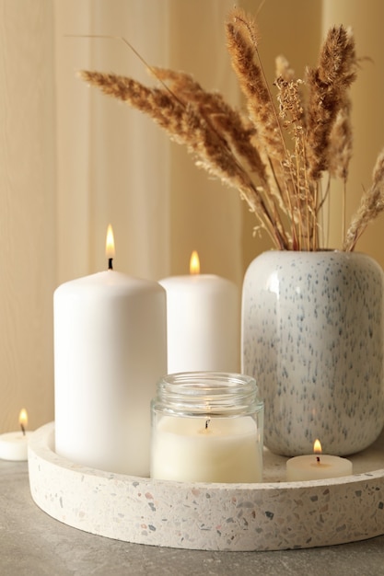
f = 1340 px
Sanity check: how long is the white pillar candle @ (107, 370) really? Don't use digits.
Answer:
thirteen centimetres
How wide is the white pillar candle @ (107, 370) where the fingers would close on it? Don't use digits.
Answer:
seven centimetres
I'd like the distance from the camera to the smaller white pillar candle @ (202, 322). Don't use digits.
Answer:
ninety-two centimetres
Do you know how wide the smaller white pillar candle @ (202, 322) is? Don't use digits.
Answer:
five centimetres
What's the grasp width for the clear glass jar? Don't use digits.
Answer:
seven centimetres
